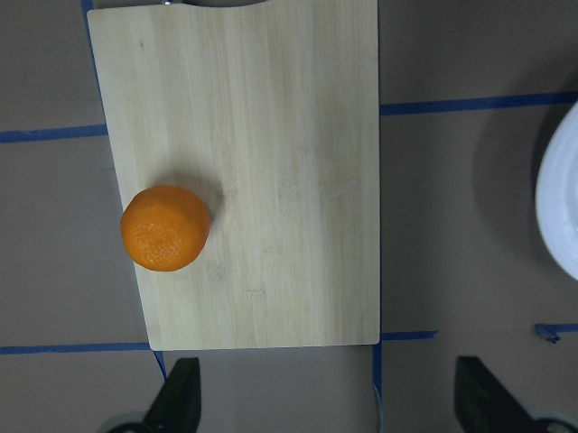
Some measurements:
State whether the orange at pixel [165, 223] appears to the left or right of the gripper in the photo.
left
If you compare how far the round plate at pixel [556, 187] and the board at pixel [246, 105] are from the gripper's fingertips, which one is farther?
the round plate
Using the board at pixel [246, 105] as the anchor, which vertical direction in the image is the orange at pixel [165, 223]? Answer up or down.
down
